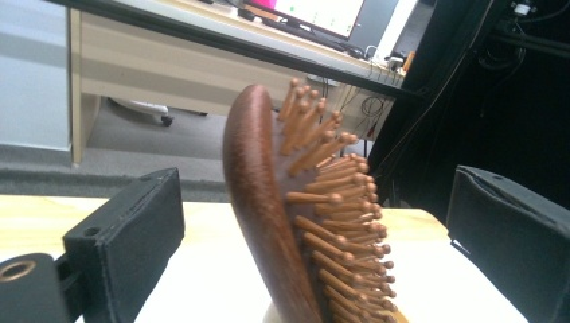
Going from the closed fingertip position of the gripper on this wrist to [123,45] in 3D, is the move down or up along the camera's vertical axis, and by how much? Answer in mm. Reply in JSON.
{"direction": "up", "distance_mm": 433}

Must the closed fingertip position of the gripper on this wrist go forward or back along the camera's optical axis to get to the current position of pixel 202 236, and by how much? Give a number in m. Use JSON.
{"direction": "forward", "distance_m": 0.197}

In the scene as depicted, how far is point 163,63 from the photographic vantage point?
1.14 meters

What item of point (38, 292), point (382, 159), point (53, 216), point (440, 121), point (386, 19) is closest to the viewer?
point (38, 292)

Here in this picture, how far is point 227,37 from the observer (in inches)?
34.65

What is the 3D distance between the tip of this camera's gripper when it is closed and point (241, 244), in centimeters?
22.7

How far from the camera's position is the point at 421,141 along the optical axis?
4.313 ft

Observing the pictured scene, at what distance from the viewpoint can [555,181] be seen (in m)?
1.03

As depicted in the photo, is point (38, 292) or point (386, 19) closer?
point (38, 292)

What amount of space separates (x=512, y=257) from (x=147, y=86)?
51.28 inches

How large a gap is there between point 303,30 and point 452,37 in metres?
0.71

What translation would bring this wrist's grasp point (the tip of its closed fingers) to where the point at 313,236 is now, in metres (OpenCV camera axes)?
(-0.004, 0.011, -0.042)

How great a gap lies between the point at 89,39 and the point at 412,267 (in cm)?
121.1

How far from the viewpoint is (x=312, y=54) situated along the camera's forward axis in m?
1.26

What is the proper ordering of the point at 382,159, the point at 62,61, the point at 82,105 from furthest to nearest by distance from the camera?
the point at 382,159, the point at 82,105, the point at 62,61

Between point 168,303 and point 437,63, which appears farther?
point 437,63

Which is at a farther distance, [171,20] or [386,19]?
[386,19]

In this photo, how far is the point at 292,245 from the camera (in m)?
0.07

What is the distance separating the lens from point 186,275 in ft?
0.86

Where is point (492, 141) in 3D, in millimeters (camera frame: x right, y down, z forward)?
(889, -81, 1233)

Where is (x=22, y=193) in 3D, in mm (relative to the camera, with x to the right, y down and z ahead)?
(-927, 114, 1020)

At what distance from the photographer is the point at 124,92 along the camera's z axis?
1158mm

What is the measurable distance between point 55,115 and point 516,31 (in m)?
1.77

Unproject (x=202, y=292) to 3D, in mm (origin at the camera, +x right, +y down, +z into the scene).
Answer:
(-72, 115, 252)

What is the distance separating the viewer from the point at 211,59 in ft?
3.90
